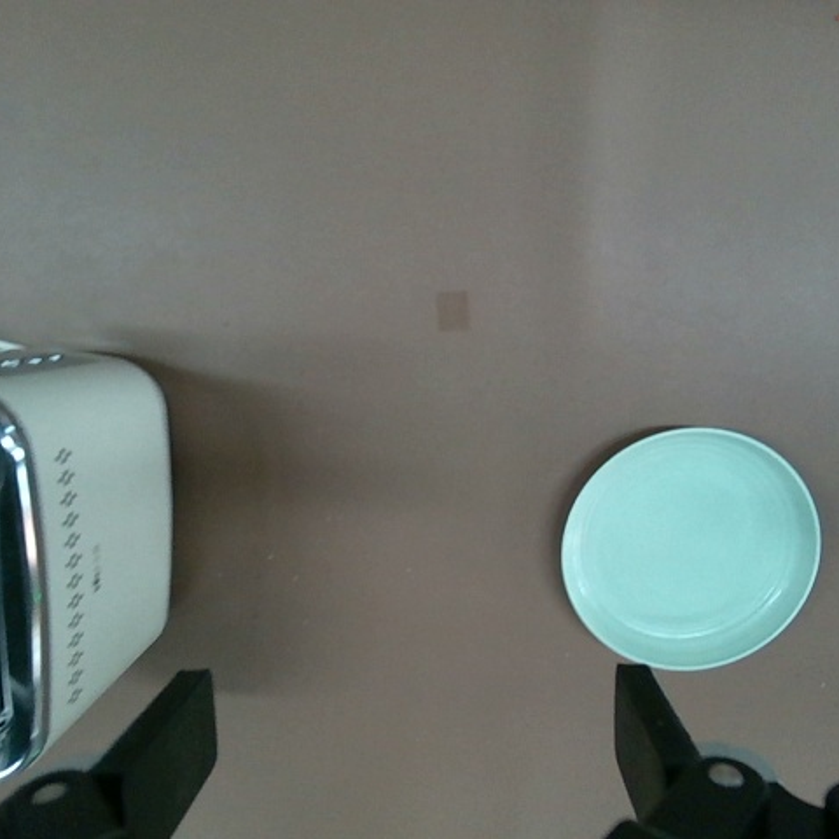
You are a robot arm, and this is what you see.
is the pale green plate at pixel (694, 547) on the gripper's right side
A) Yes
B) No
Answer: A)
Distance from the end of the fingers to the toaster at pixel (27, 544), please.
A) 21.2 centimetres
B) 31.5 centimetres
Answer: B)
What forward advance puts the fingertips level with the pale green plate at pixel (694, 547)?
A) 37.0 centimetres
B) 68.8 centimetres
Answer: A)
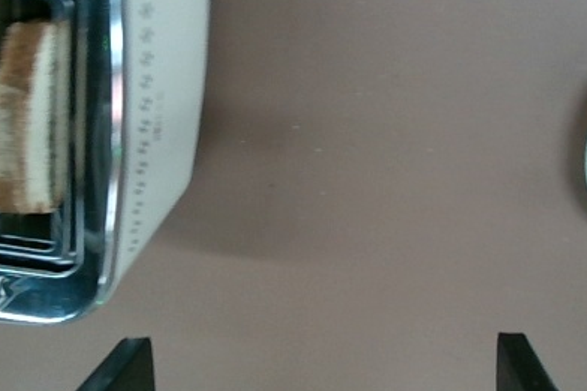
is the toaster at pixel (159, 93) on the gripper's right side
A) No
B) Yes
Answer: A)
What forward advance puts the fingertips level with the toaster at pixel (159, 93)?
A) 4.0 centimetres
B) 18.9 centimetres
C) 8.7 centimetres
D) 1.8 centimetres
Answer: B)
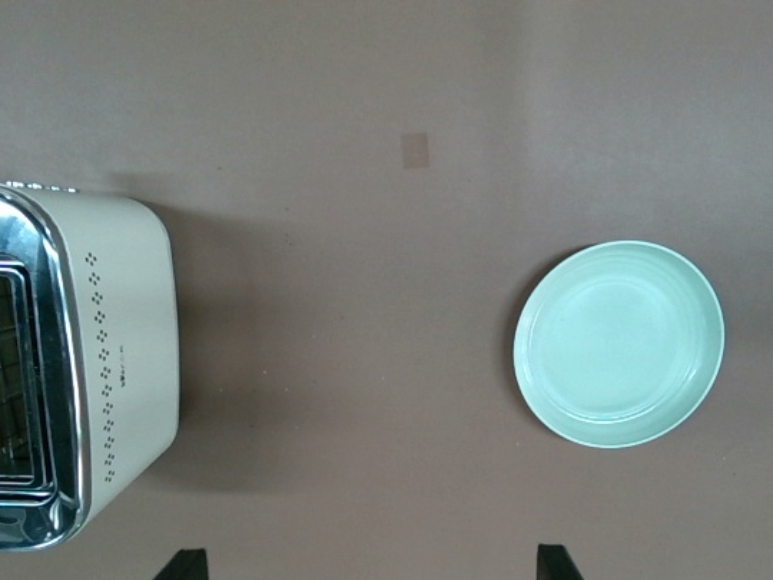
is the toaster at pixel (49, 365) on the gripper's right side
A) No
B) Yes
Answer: A)
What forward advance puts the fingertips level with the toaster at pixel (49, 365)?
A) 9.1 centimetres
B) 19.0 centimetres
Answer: B)
